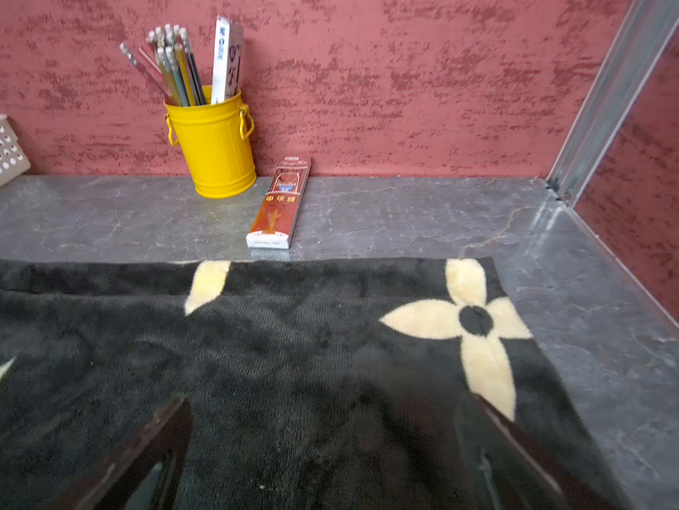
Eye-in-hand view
Distance of the surface at (352, 166) from the lens in centimeters? Digits only. -> 46.1
Is the surface at (130, 27) farther from the camera than the surface at (183, 462), or is it the other way around? -> surface at (130, 27)
Camera-wise, the surface at (496, 213) or the surface at (482, 164), which is closer? -> surface at (496, 213)
Not the pixel distance, the real one: how far is the surface at (482, 164) from the surface at (633, 287) in centimeters? Digits only. -> 23.7
So how far away from us is the surface at (633, 287) in this picture in centimeters? Digits only. -> 27.3
What's the distance from my viewpoint to the surface at (84, 156) in centimeters? Digits only. -> 47.6
